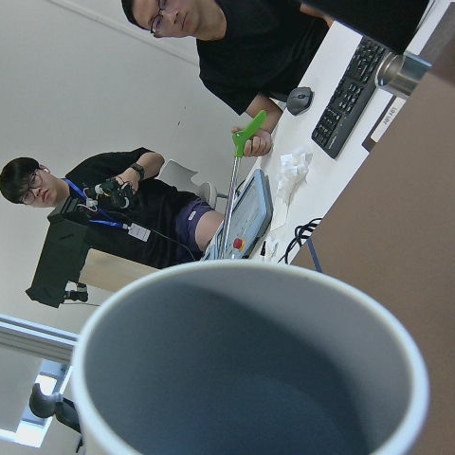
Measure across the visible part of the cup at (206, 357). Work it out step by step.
Actual span ≈ 8.8 cm
Opposite edges: (73, 357), (421, 357)
Apparent span = 421 - 73 = 348 px
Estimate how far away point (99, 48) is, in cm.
234.3
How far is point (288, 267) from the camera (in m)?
0.145
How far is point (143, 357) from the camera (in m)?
0.141
